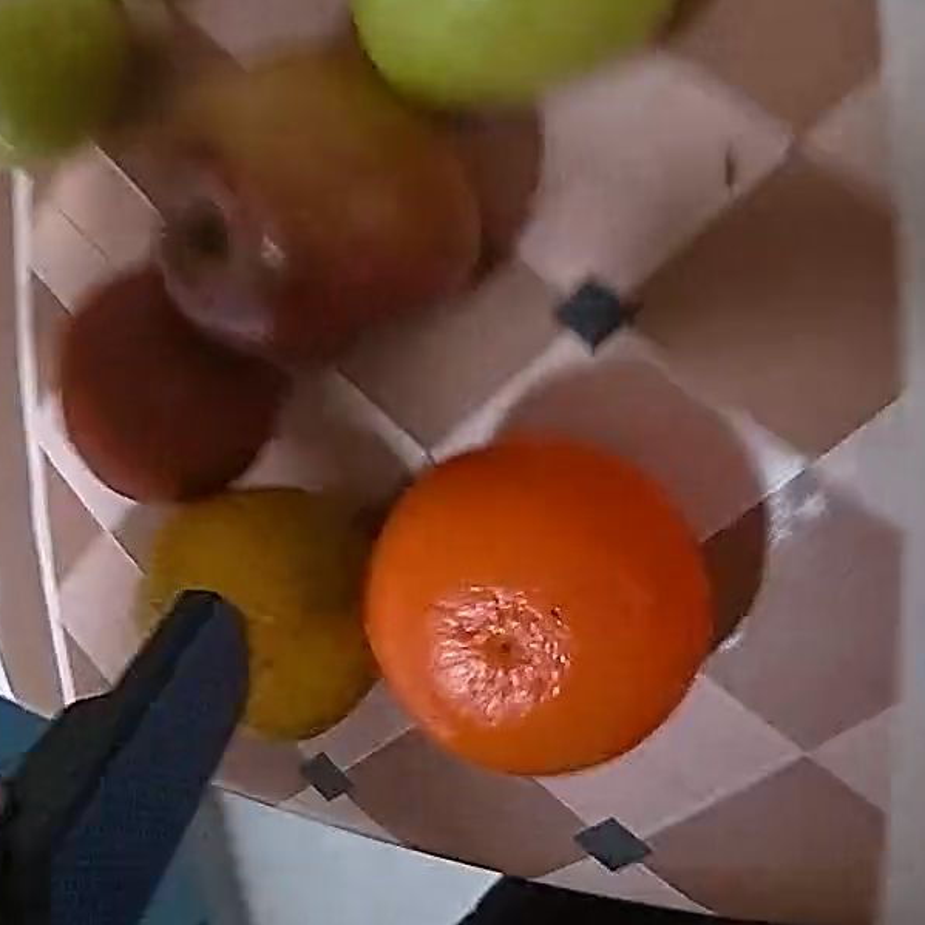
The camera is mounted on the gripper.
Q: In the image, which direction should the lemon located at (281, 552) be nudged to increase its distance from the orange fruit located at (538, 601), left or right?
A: left
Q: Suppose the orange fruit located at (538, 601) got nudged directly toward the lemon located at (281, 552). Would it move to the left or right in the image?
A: left
